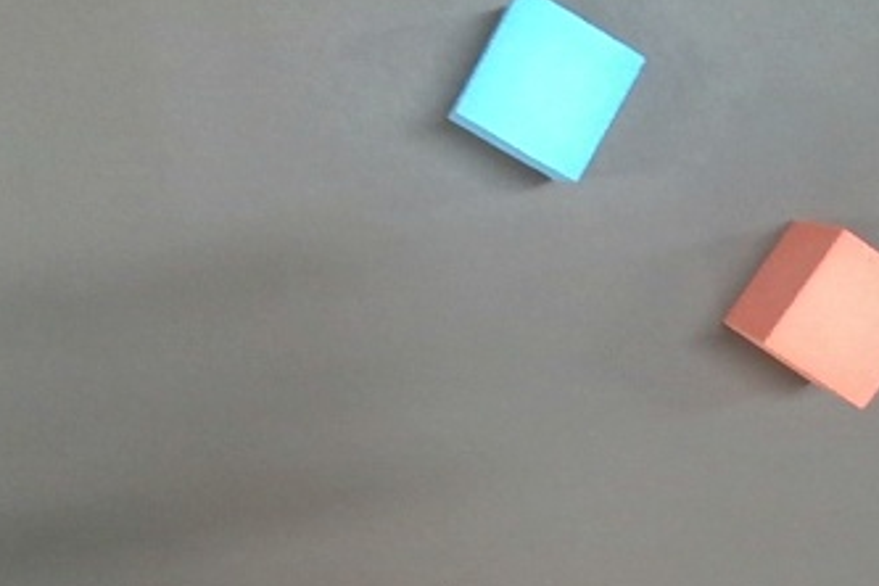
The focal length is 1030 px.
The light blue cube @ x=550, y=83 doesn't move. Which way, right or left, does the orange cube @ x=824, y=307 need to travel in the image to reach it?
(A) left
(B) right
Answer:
(A)
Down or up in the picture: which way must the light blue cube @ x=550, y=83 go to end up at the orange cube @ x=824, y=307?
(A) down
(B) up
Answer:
(A)
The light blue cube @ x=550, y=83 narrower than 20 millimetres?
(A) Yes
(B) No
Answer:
(B)
